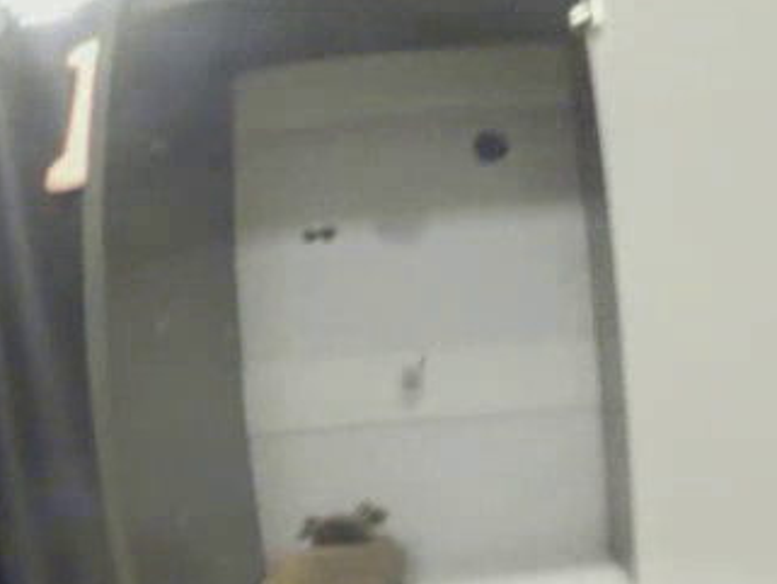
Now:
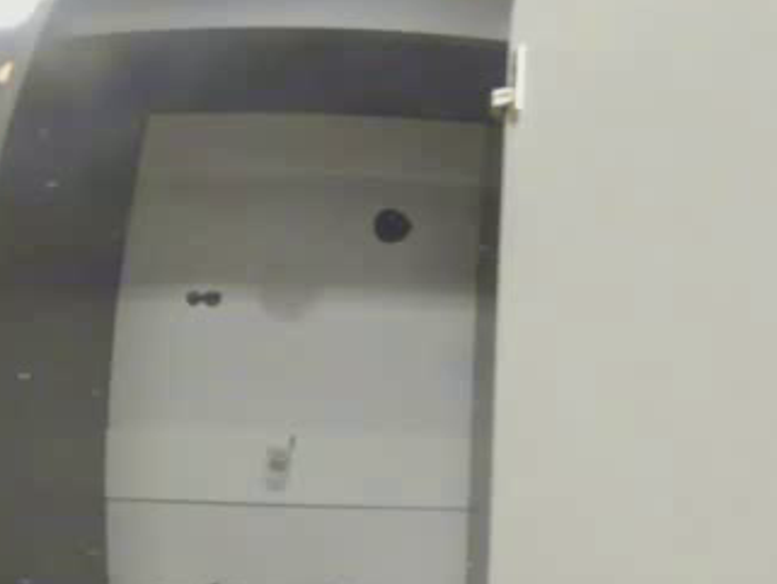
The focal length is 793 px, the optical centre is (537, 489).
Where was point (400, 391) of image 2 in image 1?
[520, 301]
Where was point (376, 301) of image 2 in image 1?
[485, 219]
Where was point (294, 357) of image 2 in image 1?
[416, 283]
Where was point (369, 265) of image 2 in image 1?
[473, 186]
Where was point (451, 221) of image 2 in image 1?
[547, 136]
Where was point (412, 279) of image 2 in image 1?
[518, 194]
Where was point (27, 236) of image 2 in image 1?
[140, 198]
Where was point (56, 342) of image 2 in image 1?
[185, 290]
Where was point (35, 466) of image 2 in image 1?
[181, 407]
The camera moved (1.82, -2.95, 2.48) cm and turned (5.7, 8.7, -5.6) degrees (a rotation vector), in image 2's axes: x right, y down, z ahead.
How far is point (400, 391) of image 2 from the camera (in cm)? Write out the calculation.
In image 1: (520, 301)
Lens distortion: too large to triangulate
Estimated depth: about 73.4 cm
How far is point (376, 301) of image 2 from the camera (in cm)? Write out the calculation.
In image 1: (485, 219)
Lens distortion: too large to triangulate
Estimated depth: about 72.9 cm
